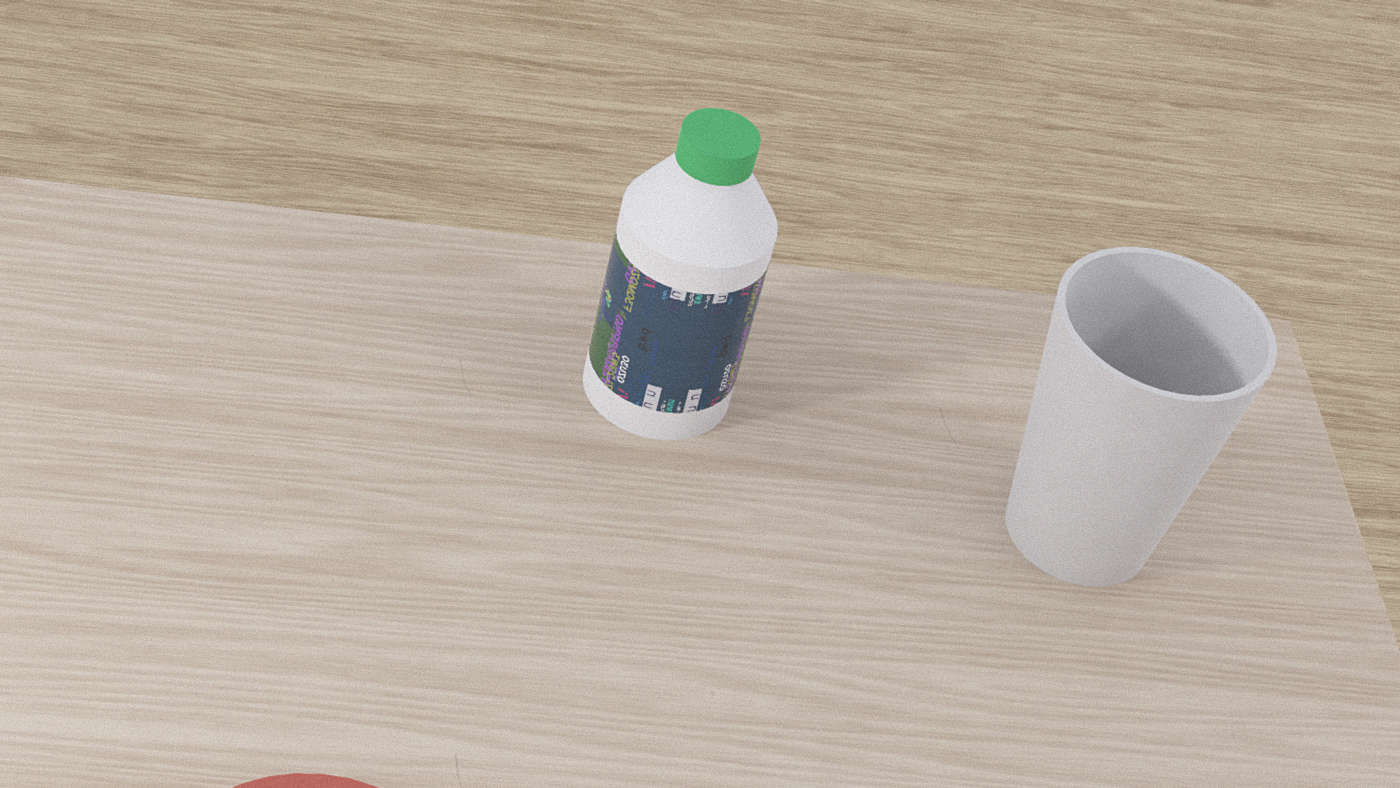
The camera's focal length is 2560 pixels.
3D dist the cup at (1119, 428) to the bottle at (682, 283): 0.6 ft.
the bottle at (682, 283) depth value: 3.1 ft.
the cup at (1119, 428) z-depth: 3.1 ft.
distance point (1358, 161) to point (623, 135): 2.8 ft.
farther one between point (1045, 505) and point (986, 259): Point (986, 259).
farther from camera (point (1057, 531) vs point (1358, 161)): Point (1358, 161).
